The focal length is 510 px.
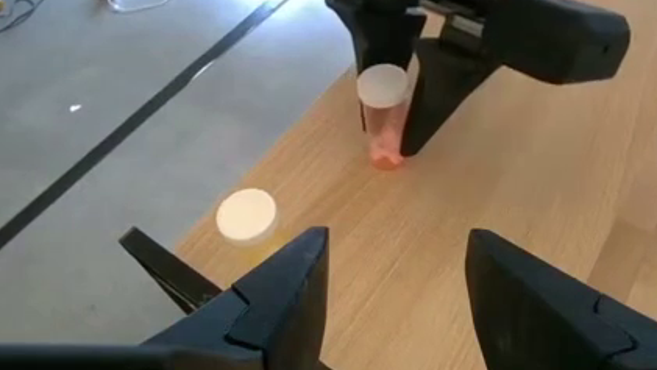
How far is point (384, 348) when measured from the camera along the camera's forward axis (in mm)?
243

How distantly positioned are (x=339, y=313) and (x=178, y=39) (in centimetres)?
220.5

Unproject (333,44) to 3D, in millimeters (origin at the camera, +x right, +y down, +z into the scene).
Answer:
(21, -572, 2038)

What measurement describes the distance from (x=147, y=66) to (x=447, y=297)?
2148 millimetres

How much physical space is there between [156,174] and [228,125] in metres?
0.299

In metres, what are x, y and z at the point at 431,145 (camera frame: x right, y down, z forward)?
(0.065, -0.025, 0.313)

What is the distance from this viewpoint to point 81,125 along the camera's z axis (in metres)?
1.974

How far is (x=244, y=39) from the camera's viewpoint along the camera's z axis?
2156 millimetres

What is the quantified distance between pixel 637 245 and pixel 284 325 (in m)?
0.429

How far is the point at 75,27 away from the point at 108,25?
0.180 meters

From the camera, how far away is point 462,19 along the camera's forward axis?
23.4 cm

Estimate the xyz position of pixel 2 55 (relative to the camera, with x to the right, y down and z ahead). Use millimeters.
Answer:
(-1518, -605, 2389)

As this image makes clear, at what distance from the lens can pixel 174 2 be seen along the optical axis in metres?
2.449

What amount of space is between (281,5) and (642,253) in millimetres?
2126

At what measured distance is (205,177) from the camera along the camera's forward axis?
168.5 centimetres

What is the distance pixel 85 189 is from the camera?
68.63 inches

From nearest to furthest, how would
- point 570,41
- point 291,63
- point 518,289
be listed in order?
1. point 518,289
2. point 570,41
3. point 291,63

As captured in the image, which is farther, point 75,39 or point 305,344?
point 75,39

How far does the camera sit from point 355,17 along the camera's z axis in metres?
0.265

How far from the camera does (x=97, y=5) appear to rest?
2.547 m

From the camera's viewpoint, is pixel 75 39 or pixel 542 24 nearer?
pixel 542 24

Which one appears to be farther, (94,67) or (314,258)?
(94,67)

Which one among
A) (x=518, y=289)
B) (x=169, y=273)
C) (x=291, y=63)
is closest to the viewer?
(x=518, y=289)
